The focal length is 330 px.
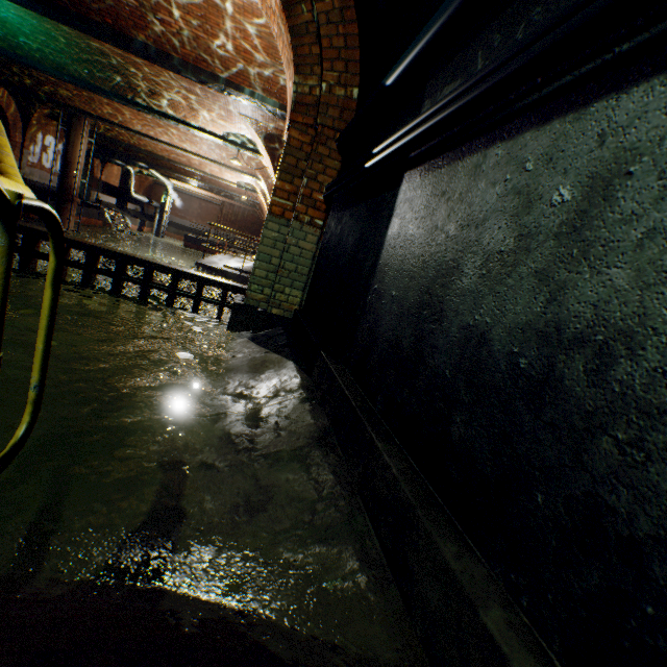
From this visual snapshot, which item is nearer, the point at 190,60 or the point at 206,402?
the point at 206,402

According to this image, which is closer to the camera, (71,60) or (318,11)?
(318,11)

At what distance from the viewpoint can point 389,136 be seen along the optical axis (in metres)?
2.42

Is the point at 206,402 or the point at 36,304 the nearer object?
the point at 206,402

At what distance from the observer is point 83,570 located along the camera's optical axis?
103cm

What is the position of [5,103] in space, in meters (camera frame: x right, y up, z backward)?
(-16.77, 11.76, -17.06)

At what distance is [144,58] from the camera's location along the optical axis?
7.59 metres

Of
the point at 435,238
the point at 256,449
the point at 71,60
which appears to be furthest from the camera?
the point at 71,60

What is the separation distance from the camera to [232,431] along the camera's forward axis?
1870 millimetres

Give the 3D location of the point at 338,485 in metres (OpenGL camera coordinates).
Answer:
(0.02, -0.61, -1.35)

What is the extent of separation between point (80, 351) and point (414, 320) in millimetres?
2846

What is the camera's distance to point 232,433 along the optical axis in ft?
6.10

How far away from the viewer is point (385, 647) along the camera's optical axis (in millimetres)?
787

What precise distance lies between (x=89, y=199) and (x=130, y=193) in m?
3.19

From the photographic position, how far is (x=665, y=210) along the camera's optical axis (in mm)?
649

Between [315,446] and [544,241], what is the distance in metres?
1.25

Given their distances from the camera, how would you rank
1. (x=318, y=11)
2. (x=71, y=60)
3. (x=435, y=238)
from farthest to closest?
(x=71, y=60) → (x=318, y=11) → (x=435, y=238)

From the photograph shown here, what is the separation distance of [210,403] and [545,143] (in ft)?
7.13

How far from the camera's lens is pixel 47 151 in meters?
21.1

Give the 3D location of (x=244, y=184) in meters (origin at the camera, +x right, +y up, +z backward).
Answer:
(-5.75, 9.58, -21.52)

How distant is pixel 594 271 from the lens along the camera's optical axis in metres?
0.75

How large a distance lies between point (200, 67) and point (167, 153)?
49.0ft

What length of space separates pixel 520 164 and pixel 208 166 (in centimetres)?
2274
